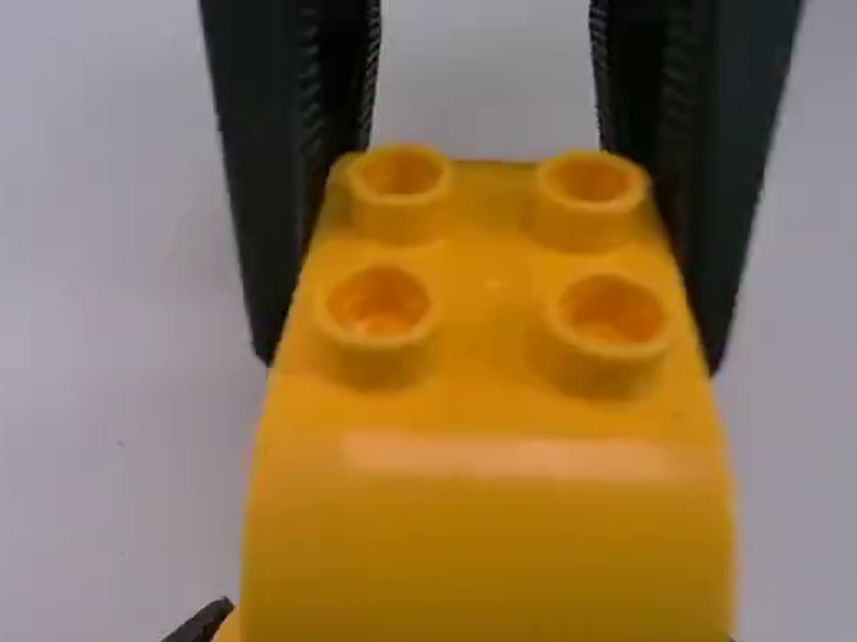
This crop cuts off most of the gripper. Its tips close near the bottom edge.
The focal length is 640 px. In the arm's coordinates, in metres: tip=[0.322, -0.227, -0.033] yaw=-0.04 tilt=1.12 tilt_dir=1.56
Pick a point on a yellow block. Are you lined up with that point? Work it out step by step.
Yellow block: pixel (501, 632)
Spot straight below the gripper: (440, 633)
Gap right in the image ≈ 0.008 m
Gap up in the image ≈ -0.016 m
Image right, in the arm's axes = (cos(yaw), sin(yaw)) = (cos(-0.04), sin(-0.04)) = (0.999, -0.040)
Image up, in the arm's axes = (-sin(yaw), cos(yaw)) = (0.040, 0.999)
Move = gap right · image right + gap up · image up = 0.008 · (0.999, -0.040) + (-0.016) · (0.040, 0.999) = (0.007, -0.016) m
Target = tip + move = (0.322, -0.227) + (0.007, -0.016) = (0.329, -0.243) m
Length of the move = √(0.007² + (-0.016)²) = 0.017 m
Lined up (within 0.02 m)? 0.017 < 0.02, so yes
